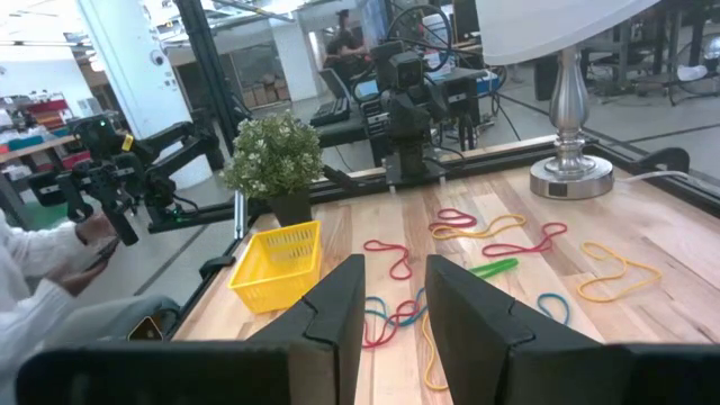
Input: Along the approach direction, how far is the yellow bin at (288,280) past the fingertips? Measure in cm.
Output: 29.4 cm.
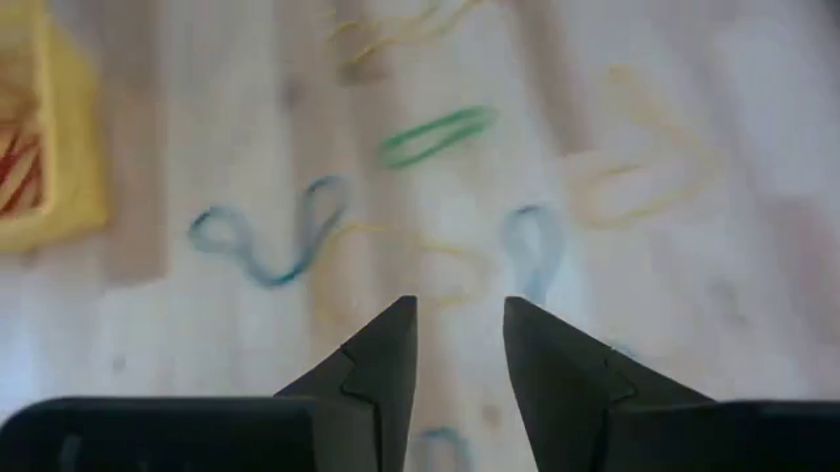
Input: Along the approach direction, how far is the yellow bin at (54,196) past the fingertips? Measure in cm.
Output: 12.9 cm.
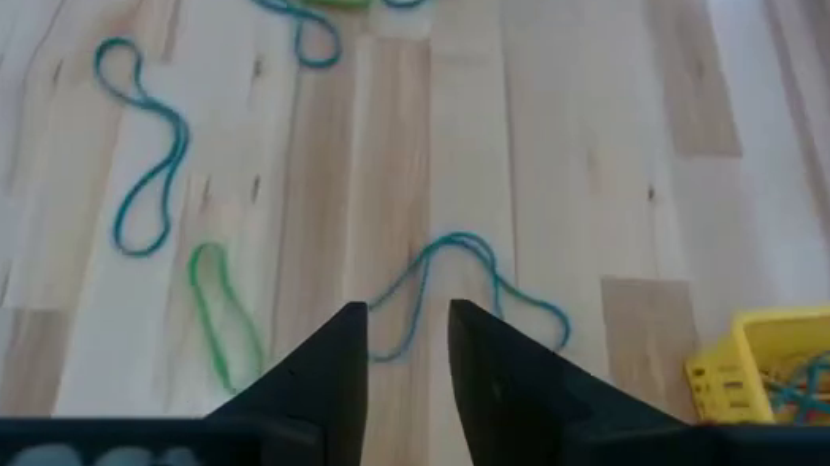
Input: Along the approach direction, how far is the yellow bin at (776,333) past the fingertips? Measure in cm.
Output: 8.8 cm.
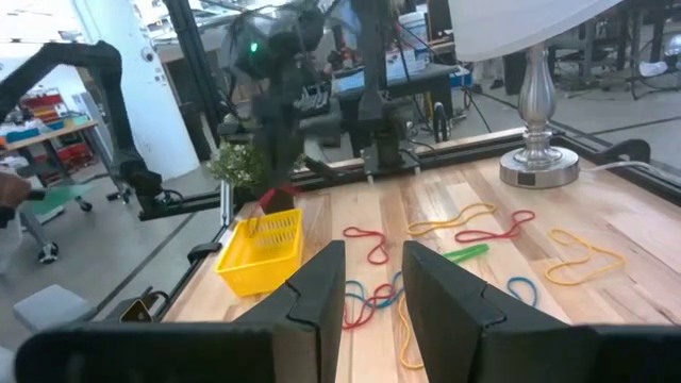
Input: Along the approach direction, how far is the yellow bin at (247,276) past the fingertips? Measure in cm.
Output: 29.5 cm.
